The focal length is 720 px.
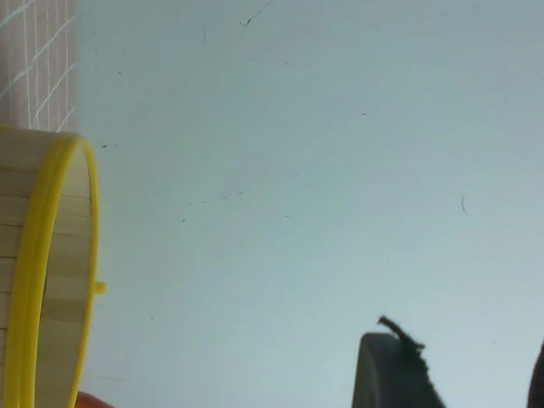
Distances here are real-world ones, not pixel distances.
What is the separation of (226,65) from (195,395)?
0.414 m

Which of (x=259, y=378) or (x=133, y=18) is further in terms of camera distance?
(x=259, y=378)

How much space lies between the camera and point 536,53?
76.7 centimetres

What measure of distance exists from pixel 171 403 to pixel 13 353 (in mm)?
561

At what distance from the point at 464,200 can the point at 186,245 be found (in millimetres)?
311

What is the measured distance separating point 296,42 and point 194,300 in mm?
322

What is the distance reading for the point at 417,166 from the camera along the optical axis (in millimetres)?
805

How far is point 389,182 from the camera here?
81.1cm

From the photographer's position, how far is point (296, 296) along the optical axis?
2.812 feet

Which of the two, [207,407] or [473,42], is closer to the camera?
[473,42]

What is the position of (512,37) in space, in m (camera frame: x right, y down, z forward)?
(0.239, -0.167, 0.760)

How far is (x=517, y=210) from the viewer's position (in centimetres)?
82.5

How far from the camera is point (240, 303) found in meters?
0.859

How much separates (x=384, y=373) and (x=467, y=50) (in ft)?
2.322

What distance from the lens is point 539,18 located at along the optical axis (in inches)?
29.72

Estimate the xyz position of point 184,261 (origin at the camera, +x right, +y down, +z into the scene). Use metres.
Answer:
(-0.101, 0.067, 0.837)

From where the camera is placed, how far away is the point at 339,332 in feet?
2.871

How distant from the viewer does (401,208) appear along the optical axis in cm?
82.1

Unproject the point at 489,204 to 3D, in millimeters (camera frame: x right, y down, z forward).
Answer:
(234, 0, 822)

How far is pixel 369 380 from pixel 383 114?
2.278 ft

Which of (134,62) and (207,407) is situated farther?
(207,407)
